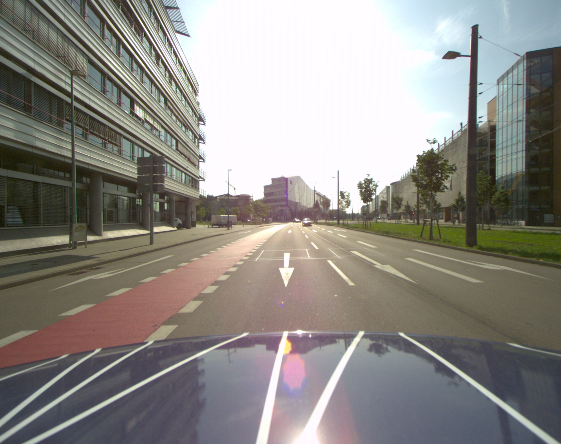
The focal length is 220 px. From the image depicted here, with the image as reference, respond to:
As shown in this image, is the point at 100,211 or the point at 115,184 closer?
the point at 100,211

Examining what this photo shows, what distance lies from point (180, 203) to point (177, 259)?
98.3ft

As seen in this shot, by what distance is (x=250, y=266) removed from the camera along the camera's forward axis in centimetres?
801

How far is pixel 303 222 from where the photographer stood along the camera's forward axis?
1670 inches

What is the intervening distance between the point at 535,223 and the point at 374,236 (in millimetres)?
44612

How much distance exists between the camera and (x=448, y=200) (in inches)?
2497

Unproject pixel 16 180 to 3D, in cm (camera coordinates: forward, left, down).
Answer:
(1008, 1151, -182)

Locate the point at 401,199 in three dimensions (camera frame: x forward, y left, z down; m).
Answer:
(45.14, -24.91, -4.64)

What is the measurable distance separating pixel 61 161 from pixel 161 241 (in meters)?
6.89

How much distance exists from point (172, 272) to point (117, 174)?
1175cm

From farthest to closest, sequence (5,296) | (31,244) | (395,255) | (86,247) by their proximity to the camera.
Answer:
(86,247) > (31,244) > (395,255) > (5,296)

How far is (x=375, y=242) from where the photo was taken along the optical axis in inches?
548

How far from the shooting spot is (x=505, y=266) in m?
6.85

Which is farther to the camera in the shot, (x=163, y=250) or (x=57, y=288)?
(x=163, y=250)

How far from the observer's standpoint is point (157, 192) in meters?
13.5

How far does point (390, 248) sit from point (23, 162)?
17857 mm

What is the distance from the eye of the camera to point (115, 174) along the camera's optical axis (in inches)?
594

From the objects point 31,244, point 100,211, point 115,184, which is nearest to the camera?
point 31,244

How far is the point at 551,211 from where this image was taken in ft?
118

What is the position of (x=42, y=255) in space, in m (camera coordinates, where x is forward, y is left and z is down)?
(10.11, 10.34, 1.47)

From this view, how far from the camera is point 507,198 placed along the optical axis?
3337cm

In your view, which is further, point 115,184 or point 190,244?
point 115,184

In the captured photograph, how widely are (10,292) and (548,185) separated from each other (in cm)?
6467
